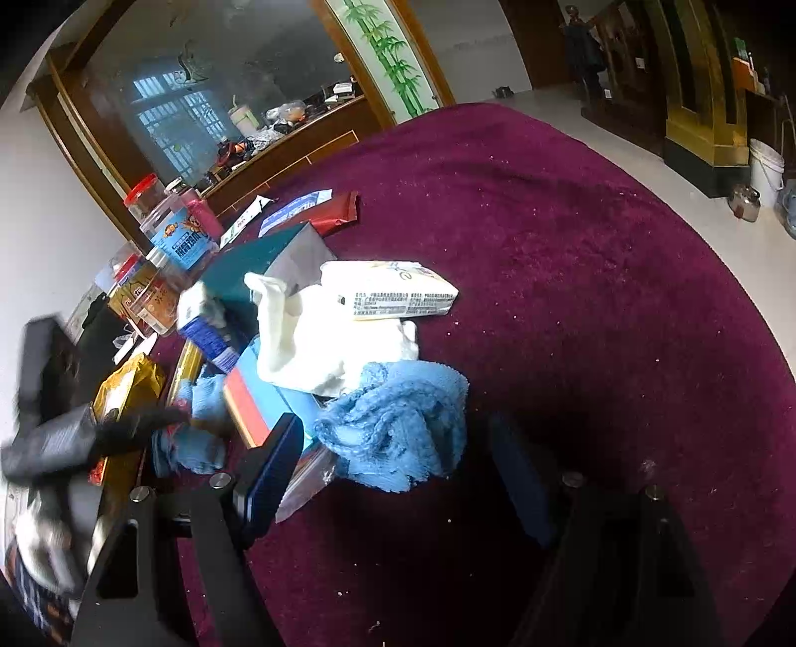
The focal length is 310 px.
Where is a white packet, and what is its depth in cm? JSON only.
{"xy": [393, 294], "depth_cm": 15.0}
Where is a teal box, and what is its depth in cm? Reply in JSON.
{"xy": [259, 264], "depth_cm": 21.3}
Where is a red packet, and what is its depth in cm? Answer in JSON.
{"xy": [339, 212], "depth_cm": 31.2}
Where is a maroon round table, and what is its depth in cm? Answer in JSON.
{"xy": [572, 249], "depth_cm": 16.3}
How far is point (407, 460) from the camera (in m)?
0.11
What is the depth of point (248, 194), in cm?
107.0
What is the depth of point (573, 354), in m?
0.13
